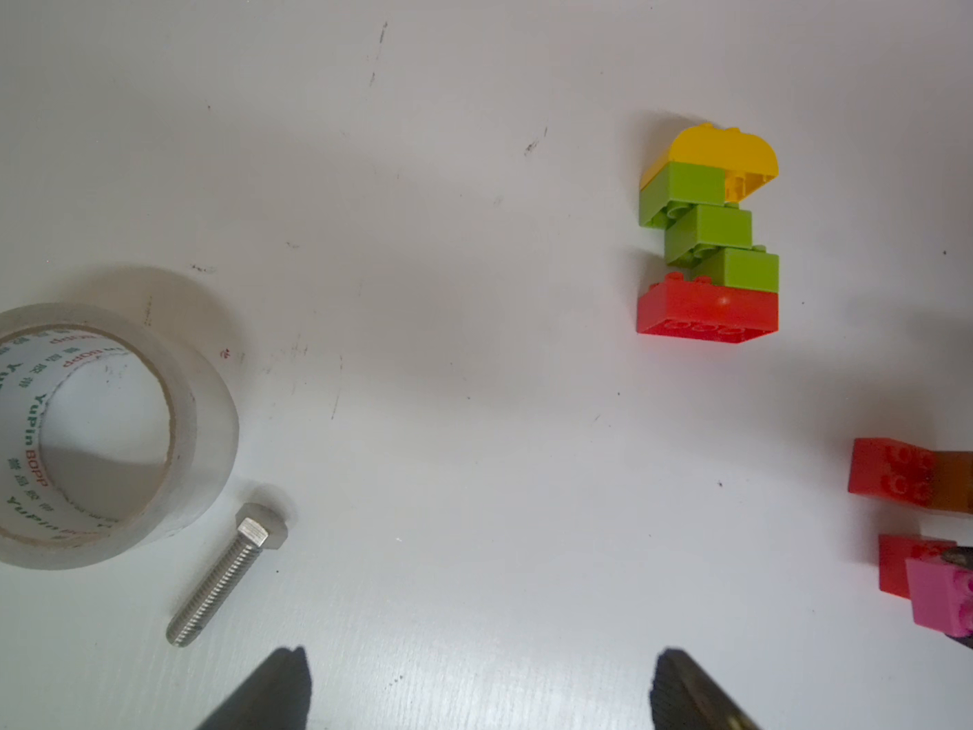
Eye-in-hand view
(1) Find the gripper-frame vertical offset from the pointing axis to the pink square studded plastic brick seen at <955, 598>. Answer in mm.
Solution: down: 93mm
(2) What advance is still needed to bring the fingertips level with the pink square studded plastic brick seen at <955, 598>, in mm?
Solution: 103mm
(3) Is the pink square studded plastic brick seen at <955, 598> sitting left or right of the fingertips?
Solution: right
